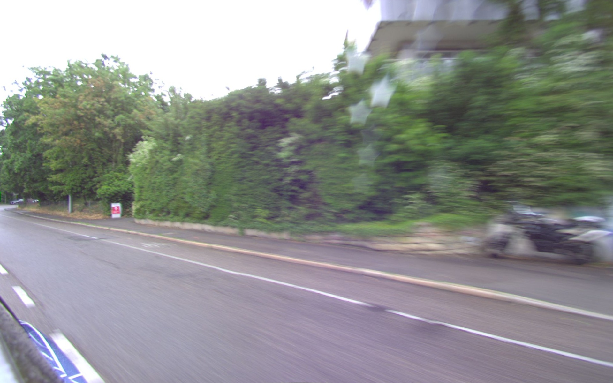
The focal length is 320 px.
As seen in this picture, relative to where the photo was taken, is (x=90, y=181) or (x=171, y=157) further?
(x=90, y=181)

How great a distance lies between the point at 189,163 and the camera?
49.2 ft

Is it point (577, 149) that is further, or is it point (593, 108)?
point (593, 108)

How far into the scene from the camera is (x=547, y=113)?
7.60 m

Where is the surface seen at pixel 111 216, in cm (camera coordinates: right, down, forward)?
(-1463, 195, 2447)

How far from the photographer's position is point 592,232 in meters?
6.60

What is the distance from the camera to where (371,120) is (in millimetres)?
8911

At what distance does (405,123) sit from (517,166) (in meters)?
2.83

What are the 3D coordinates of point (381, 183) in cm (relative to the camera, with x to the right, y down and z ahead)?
(218, -17, 870)

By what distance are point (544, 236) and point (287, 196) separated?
23.5ft

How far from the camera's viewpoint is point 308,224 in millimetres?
10077

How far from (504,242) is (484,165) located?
194cm

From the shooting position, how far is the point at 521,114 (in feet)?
26.5

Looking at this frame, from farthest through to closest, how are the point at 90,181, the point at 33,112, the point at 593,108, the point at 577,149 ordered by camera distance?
the point at 33,112 > the point at 90,181 > the point at 593,108 > the point at 577,149

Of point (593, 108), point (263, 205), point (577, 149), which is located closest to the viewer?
point (577, 149)

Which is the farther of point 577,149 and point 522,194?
point 522,194

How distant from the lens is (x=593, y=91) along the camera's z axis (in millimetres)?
7076

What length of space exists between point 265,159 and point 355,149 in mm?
3753

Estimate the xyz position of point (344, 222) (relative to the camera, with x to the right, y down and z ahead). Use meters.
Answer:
(1.27, 0.91, 9.34)

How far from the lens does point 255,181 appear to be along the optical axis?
12.0m

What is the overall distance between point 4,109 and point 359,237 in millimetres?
38608

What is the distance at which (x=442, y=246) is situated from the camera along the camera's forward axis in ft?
25.6

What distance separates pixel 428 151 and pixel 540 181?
2.61 meters
